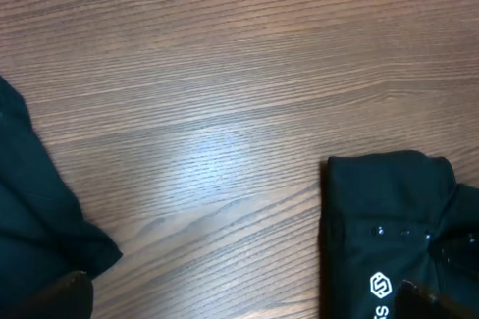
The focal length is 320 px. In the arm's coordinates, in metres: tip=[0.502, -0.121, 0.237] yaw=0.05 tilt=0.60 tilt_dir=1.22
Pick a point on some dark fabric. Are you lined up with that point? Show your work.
Dark fabric: at (14, 237)
Where the gripper would land if it went straight down: (183, 229)
Gap right in the image: about -0.148 m
Gap up in the image: about -0.006 m
Image right, in the arm's axes = (cos(yaw), sin(yaw)) = (cos(0.05), sin(0.05)) = (0.999, 0.050)
Image up, in the arm's axes = (-sin(yaw), cos(yaw)) = (-0.050, 0.999)
Move = gap right * image right + gap up * image up = -0.148 * (0.999, 0.050) + (-0.006) * (-0.050, 0.999) = (-0.148, -0.013) m
Target = tip + move = (0.502, -0.121) + (-0.148, -0.013) = (0.354, -0.134) m
Distance to move = sqrt((-0.148)^2 + (-0.013)^2) = 0.149 m
Lined up (within 0.02 m)? 0.149 >= 0.02, so no
